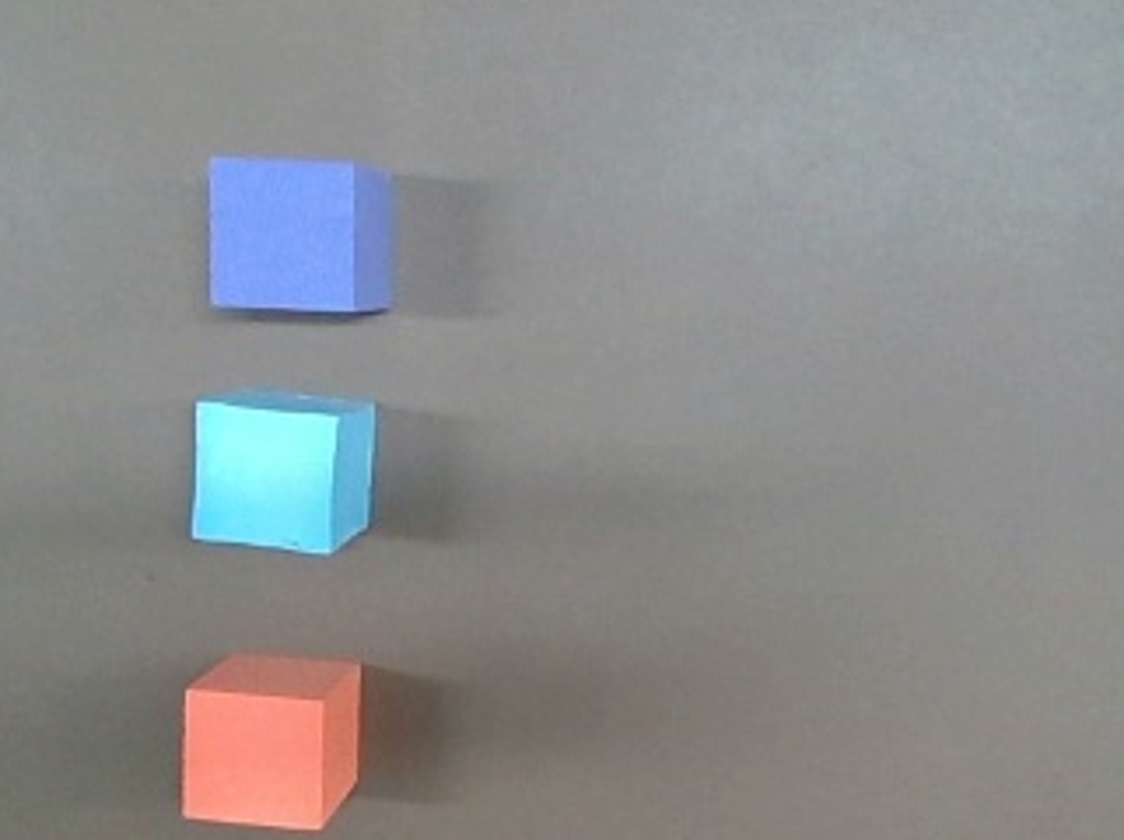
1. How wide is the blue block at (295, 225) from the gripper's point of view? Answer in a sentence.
The breadth of the blue block at (295, 225) is about 0.073 metres.
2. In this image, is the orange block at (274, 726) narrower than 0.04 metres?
no
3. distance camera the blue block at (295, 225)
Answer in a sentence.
In this image, the depth of the blue block at (295, 225) is roughly 0.544 metres.
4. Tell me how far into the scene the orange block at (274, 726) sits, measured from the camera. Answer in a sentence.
The estimated depth of the orange block at (274, 726) from the camera is 0.585 metres.
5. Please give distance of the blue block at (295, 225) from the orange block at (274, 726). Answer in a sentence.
The Euclidean distance from the blue block at (295, 225) to the orange block at (274, 726) measures 0.213 metres.
